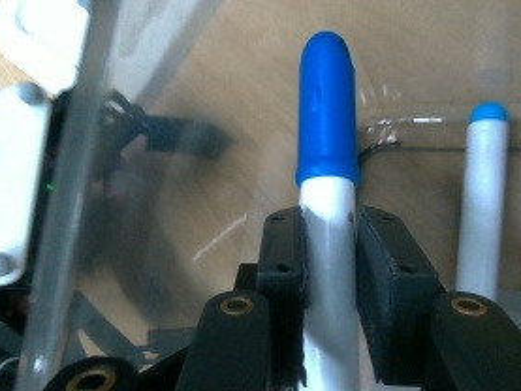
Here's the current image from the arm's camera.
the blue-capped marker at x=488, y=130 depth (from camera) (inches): 6.6
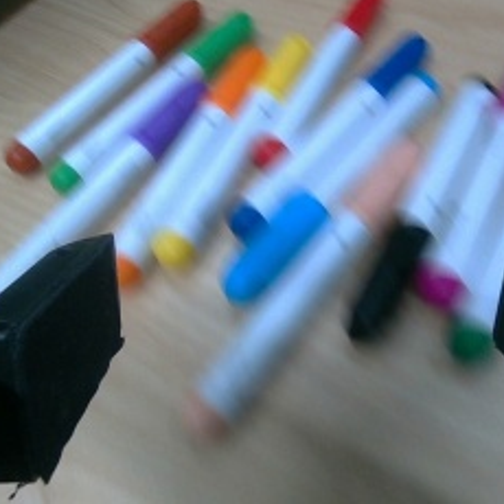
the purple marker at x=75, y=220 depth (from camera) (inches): 7.3
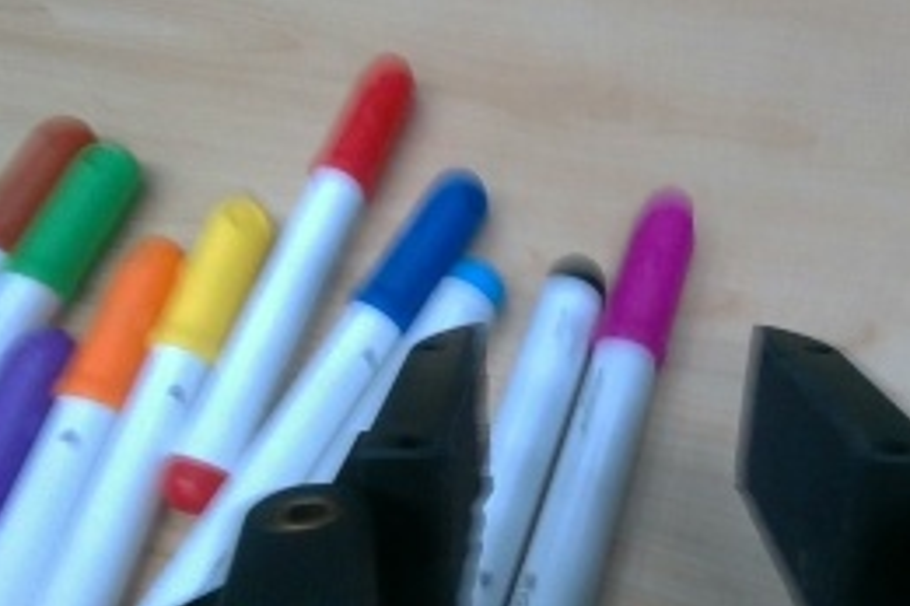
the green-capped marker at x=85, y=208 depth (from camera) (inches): 7.9
